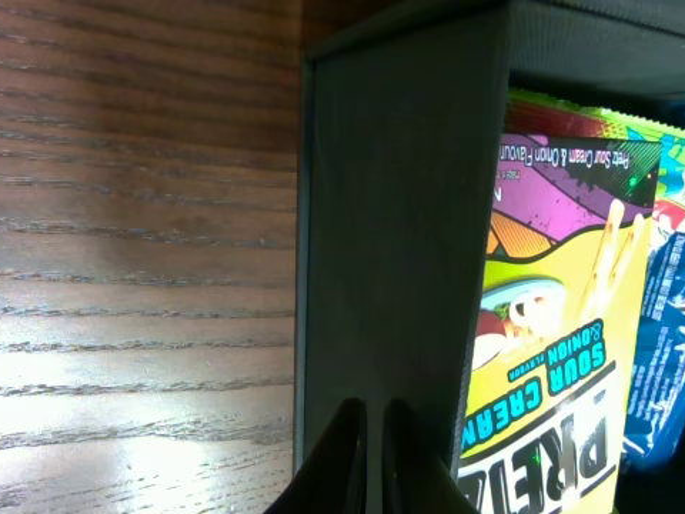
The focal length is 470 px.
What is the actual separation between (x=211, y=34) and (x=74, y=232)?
0.062 metres

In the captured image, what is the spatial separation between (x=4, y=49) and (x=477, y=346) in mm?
124

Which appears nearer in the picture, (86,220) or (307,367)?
(86,220)

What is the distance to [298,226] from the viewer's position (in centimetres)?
14.4

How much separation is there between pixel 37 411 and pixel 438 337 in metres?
0.114

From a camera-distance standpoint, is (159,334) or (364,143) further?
(159,334)

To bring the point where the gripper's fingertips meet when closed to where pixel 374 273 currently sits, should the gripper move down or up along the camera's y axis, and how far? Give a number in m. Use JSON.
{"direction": "up", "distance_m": 0.030}

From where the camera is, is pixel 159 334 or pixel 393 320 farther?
pixel 159 334

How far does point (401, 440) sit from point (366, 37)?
0.272 feet

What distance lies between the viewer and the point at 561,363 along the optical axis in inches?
4.48

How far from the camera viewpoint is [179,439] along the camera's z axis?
149 millimetres

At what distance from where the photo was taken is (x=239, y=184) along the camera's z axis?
135 mm

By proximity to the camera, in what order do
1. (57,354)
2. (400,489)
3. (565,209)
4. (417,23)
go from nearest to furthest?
(400,489) → (417,23) → (565,209) → (57,354)

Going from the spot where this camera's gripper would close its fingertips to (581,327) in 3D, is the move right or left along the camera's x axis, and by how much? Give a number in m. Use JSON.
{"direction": "right", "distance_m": 0.056}

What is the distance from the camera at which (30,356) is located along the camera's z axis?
0.414 feet

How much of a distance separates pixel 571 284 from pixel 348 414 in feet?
0.215

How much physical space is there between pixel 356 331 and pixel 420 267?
33 mm

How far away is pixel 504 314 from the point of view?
103 millimetres

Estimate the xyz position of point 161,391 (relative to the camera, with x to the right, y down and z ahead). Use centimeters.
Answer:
(-5.4, 4.1, 14.3)

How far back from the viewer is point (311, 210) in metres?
0.139

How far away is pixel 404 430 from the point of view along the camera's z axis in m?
0.076

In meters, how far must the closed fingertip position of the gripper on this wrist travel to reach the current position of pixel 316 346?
0.049

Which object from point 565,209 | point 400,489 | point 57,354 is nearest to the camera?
point 400,489

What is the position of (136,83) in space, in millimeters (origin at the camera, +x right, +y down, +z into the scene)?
(-51, -43, 119)

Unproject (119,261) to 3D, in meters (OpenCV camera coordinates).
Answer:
(-0.060, 0.001, 0.128)

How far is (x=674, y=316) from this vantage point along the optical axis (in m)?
0.176

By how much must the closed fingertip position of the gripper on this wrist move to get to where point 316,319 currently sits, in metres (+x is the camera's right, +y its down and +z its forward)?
(-0.013, -0.015, 0.046)
